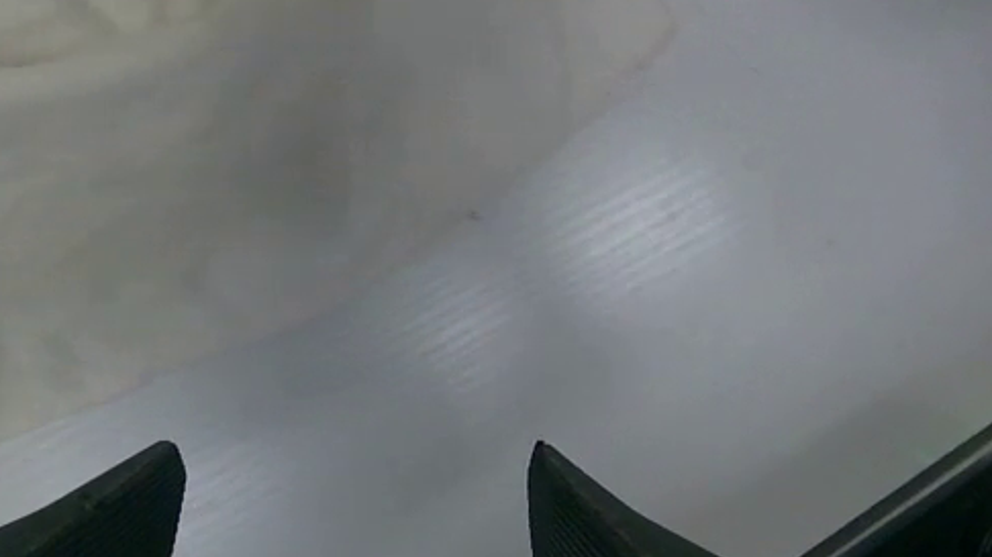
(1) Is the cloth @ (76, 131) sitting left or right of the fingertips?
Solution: Left.
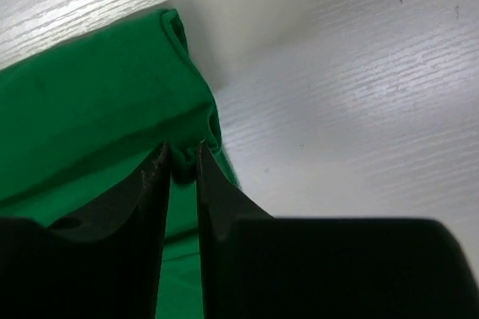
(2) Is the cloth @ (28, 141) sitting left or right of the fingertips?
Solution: Left.
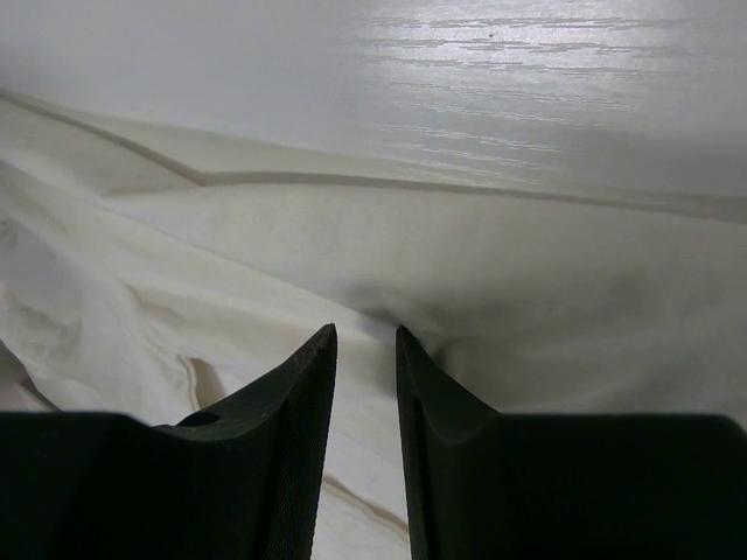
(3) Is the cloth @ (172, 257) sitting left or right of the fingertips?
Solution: Left.
